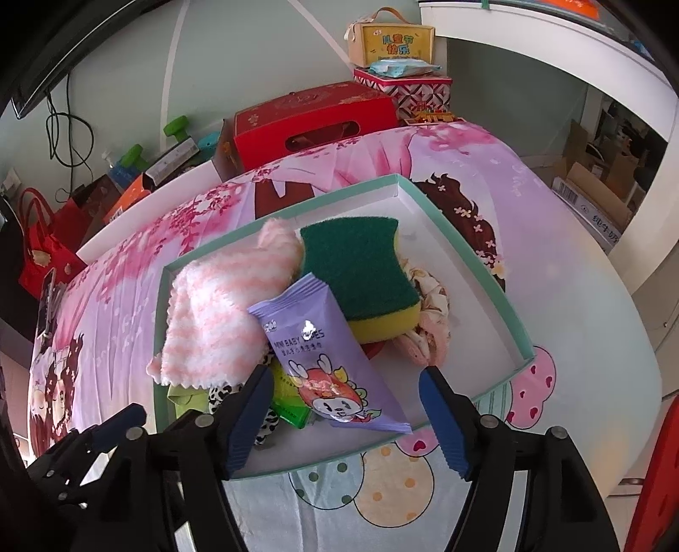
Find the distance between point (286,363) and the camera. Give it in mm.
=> It's about 140 mm away.
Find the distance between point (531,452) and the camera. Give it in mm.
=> It's about 58 mm away.
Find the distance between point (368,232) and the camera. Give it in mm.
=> It's about 180 mm away.
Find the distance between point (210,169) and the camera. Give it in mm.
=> It's about 374 mm away.
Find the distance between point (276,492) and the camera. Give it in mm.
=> It's about 149 mm away.
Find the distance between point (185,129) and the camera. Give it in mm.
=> It's about 479 mm away.
